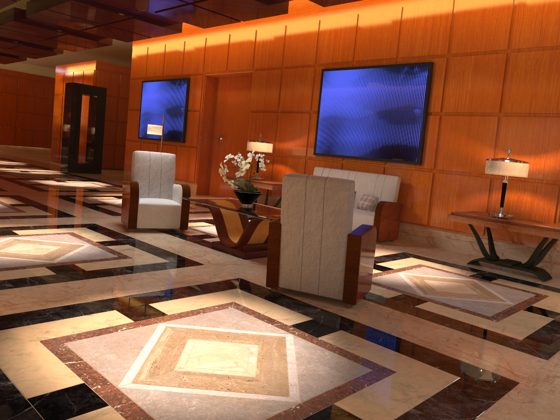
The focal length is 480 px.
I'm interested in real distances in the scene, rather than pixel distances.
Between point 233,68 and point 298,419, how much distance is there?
28.2ft

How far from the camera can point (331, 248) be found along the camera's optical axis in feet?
11.8

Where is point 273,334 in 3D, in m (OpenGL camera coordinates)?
(-0.04, -0.88, -2.97)

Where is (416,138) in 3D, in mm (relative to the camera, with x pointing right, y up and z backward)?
(1965, 746, -6951)

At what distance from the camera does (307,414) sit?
2.09 metres

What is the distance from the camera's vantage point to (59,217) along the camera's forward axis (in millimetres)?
6284

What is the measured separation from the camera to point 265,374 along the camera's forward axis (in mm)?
2426

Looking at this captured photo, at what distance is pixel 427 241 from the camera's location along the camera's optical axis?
6927 mm

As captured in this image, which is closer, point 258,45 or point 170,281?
point 170,281

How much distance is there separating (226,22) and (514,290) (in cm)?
627

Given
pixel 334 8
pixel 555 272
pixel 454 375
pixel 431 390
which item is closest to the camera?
pixel 431 390

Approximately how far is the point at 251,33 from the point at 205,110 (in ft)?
6.77

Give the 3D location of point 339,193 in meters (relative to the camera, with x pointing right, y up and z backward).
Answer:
(0.43, -0.02, -3.49)

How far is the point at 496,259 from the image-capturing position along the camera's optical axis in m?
5.75

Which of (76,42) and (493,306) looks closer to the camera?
(493,306)

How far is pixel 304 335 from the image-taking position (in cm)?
300

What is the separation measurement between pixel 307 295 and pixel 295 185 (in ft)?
3.01

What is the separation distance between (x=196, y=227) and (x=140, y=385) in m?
4.38

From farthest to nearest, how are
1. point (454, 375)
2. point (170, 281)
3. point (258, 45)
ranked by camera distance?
point (258, 45) → point (170, 281) → point (454, 375)

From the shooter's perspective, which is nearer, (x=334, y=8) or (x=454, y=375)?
(x=454, y=375)

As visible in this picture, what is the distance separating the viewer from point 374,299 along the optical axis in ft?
12.9

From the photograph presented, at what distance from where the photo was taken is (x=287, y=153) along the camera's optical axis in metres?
8.79

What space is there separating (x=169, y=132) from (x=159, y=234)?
599 cm
